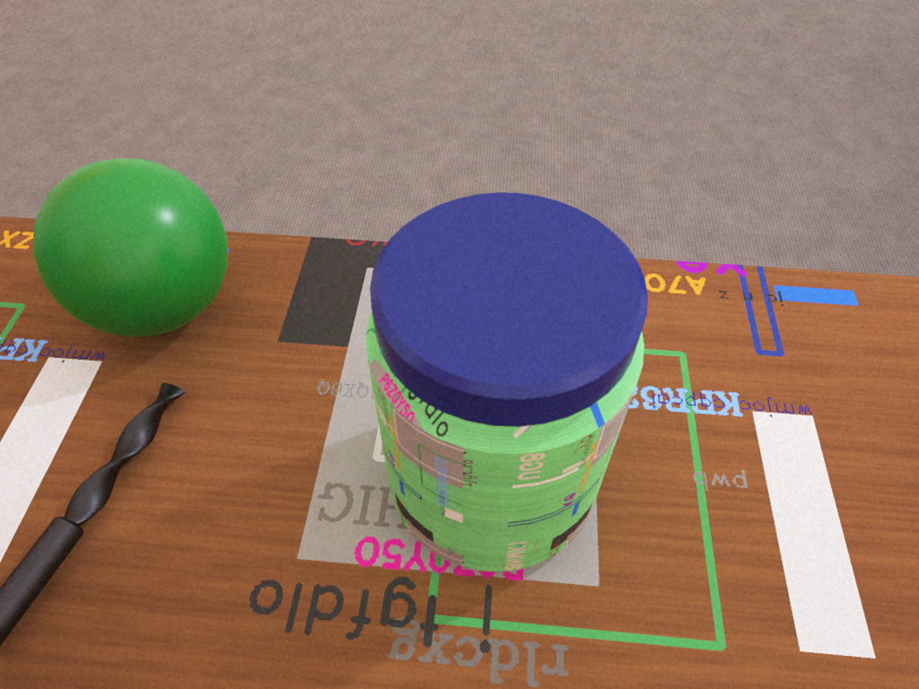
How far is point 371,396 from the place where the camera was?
0.262m

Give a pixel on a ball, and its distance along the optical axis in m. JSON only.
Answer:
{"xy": [130, 247], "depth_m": 0.232}

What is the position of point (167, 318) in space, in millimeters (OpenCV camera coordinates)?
(-106, -9, 252)

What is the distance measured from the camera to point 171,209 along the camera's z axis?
24.1 centimetres

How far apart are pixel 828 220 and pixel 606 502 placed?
1748mm

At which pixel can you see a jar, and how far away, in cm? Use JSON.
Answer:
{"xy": [502, 372], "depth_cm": 14.5}

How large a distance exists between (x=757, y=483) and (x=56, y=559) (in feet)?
0.759

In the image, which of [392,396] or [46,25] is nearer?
[392,396]

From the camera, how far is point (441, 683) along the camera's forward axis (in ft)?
0.659

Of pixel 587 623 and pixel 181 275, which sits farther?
pixel 181 275

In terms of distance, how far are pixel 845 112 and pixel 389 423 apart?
7.376 feet

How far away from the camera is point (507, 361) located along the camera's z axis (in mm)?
147

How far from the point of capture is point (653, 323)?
284 mm

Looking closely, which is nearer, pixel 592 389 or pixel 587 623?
pixel 592 389

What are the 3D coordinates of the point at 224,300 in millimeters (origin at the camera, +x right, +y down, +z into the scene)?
(-99, -19, 292)

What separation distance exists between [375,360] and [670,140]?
192.8 centimetres

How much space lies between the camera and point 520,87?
2.069 m

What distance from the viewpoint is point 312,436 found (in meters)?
0.251

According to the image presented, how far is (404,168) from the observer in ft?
6.017
